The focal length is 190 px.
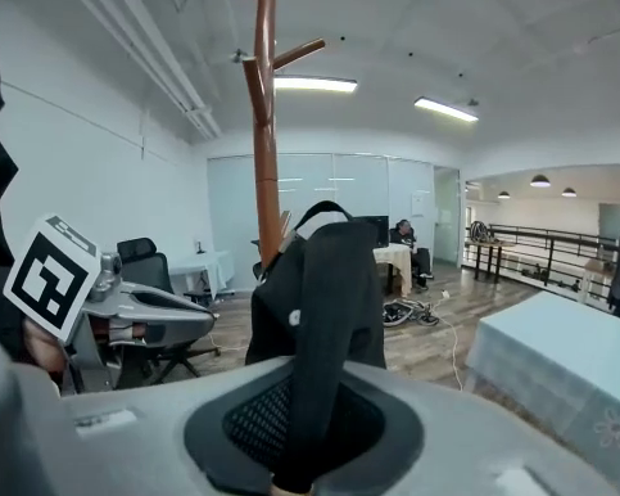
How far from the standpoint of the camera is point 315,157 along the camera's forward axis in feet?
10.41

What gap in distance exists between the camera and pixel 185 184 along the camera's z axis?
2.68 meters

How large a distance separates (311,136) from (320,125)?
0.27 metres

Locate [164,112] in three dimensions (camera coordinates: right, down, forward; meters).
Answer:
(-1.928, -1.836, 1.950)

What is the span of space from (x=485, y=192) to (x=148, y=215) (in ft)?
19.51

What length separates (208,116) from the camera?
2.17 m

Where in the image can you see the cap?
[327,301]

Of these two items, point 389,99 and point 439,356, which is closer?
point 439,356

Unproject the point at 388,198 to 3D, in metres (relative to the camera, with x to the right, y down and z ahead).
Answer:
(1.482, -0.949, 3.483)

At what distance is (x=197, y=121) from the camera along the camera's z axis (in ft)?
7.32

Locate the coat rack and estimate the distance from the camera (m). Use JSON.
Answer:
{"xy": [268, 121], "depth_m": 0.235}

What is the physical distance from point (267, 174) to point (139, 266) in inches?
67.46

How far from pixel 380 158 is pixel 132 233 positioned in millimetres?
3895

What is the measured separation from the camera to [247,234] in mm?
3220

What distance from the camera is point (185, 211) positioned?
2.69m

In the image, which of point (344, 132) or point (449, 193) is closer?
point (344, 132)

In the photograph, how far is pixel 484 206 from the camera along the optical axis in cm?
340.5

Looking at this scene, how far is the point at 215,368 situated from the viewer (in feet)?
4.71

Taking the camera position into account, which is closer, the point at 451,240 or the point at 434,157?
the point at 434,157
